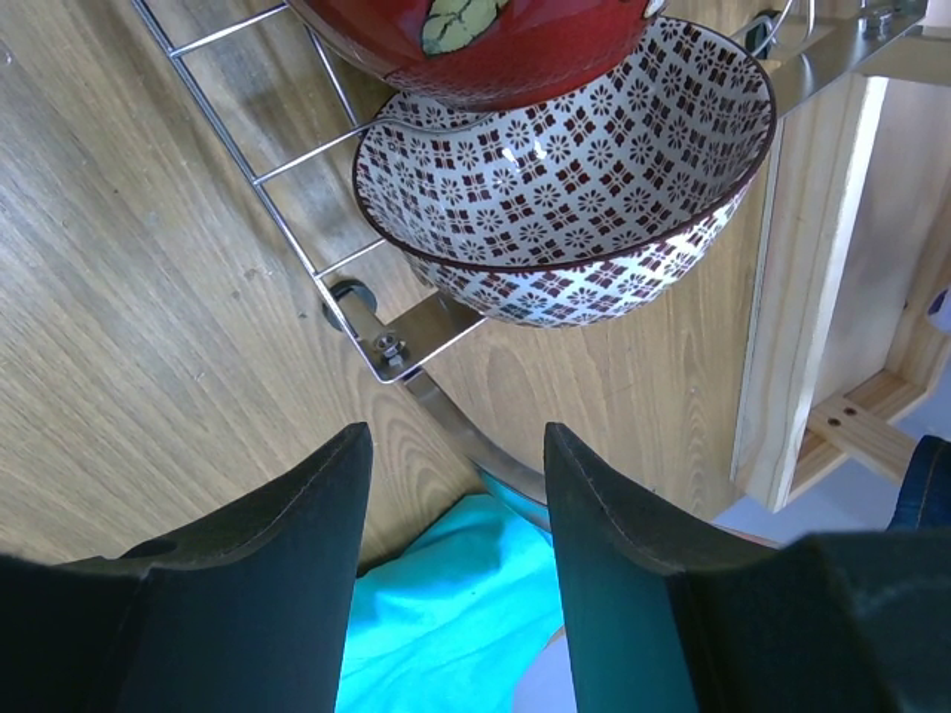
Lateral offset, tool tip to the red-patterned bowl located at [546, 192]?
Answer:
3.0 centimetres right
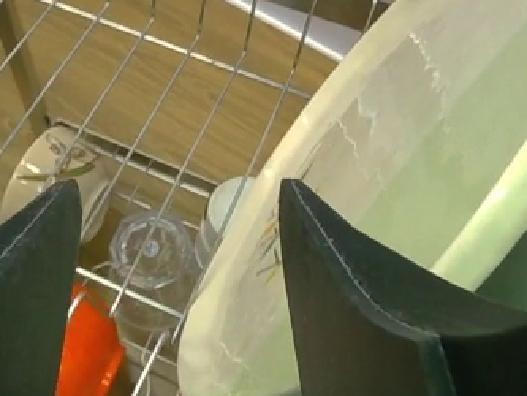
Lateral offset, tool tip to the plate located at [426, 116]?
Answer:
8.7 centimetres right
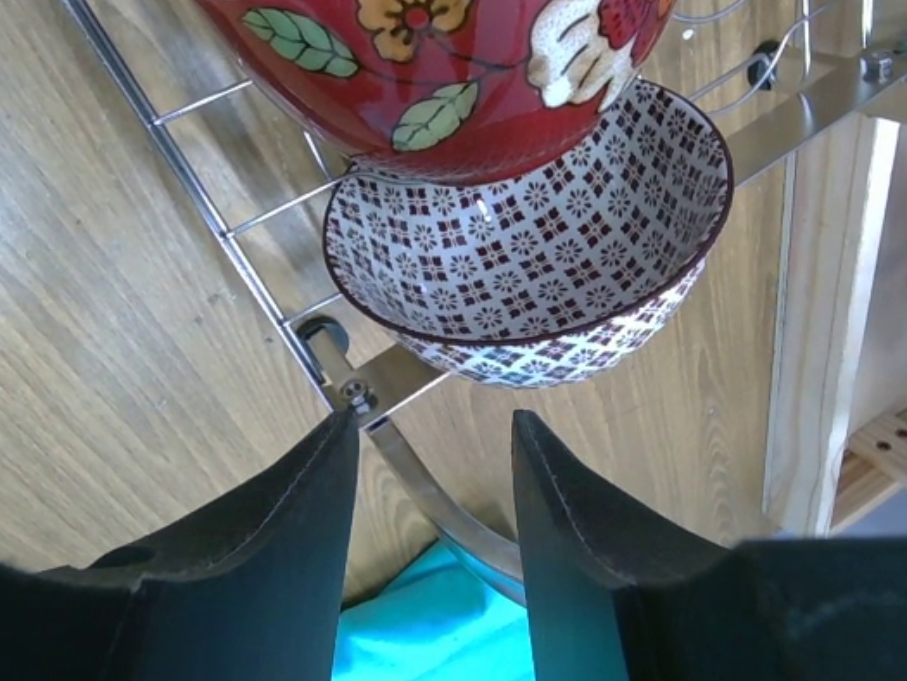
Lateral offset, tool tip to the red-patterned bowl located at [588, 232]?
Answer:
4.6 centimetres right
